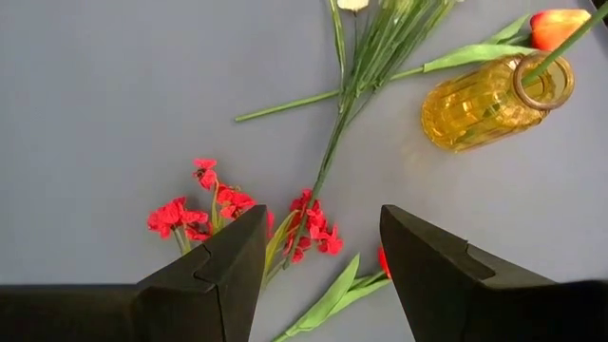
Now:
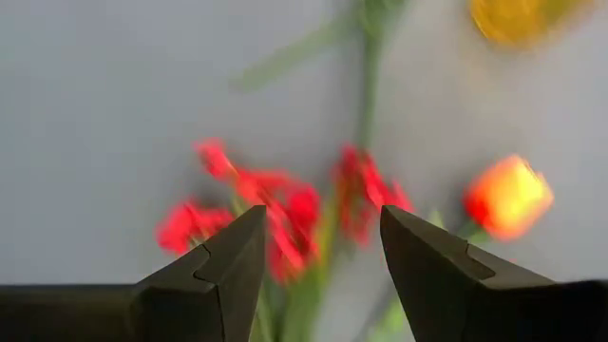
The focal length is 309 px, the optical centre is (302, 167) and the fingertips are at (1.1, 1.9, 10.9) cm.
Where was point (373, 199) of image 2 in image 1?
[312, 233]
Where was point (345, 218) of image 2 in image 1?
[289, 241]
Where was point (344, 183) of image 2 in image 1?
[295, 216]
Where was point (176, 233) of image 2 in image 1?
[164, 221]
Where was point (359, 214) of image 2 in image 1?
[299, 240]
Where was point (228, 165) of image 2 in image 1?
[213, 180]
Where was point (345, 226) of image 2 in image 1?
[288, 247]
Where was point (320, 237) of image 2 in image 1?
[267, 250]
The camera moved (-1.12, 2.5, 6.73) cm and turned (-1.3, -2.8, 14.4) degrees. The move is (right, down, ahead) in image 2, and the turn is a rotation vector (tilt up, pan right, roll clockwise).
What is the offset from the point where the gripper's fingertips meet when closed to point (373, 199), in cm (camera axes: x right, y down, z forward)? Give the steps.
In image 1: (312, 233)
Lens distortion: small
Without the rotation = (312, 233) rotated by (1.3, 2.8, -14.4) degrees = (342, 220)
Parallax in x = 342 - 373 = -31 px
Pixels from centre = 342 - 302 = 40 px
Depth = (focal length × move right - pixels from centre × move ahead) / parallax = (309 × (-1.12) - 40 × 6.73) / (-31) = (-346.08 - 269.2) / (-31) = -615.28 / (-31) = 19.8 cm
Right of the camera = (x - centre x) × depth / focal length = (373 - 302) × 19.8 / 309 = 4.5 cm
Down from the camera = (y - centre y) × depth / focal length = (199 - 167) × 19.8 / 309 = 2.1 cm
From the fingertips = (right, down, depth) - fingertips = (4.5, 2.1, 19.8) - (1.1, 1.9, 10.9) = (3.4, 0.2, 8.9) cm
Would closing now pinch that exact spot? no
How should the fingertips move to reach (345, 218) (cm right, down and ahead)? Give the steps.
In image 1: (289, 241)
Lens distortion: small
Without the rotation = (289, 241) rotated by (1.3, 2.8, -14.4) degrees = (322, 233)
Parallax in x = 322 - 345 = -23 px
Pixels from centre = 322 - 302 = 20 px
Depth = (focal length × move right - pixels from centre × move ahead) / parallax = (309 × (-1.12) - 20 × 6.73) / (-23) = (-346.08 - 134.6) / (-23) = -480.68 / (-23) = 20.9 cm
Right of the camera = (x - centre x) × depth / focal length = (345 - 302) × 20.9 / 309 = 2.9 cm
Down from the camera = (y - centre y) × depth / focal length = (218 - 167) × 20.9 / 309 = 3.4 cm
From the fingertips = (right, down, depth) - fingertips = (2.9, 3.4, 20.9) - (1.1, 1.9, 10.9) = (1.8, 1.5, 10.0) cm
Would closing now pinch that exact spot? no
